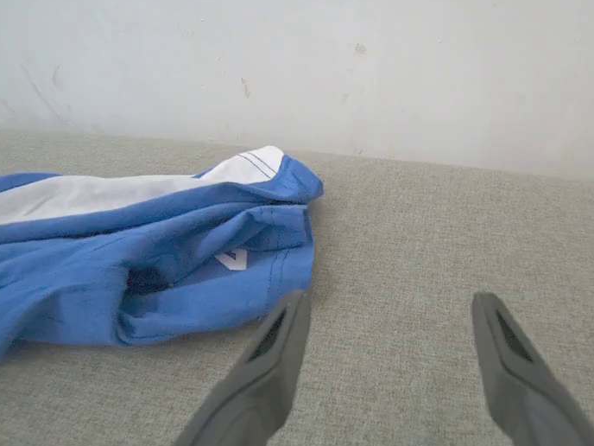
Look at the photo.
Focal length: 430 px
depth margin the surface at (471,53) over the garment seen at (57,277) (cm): 18.4
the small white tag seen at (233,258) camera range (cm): 22.5
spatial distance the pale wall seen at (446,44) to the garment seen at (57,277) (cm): 34.7
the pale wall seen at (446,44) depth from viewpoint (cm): 37.7
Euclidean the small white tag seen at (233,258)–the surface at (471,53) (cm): 29.6
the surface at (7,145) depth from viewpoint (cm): 41.5
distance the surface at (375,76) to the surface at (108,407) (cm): 35.3
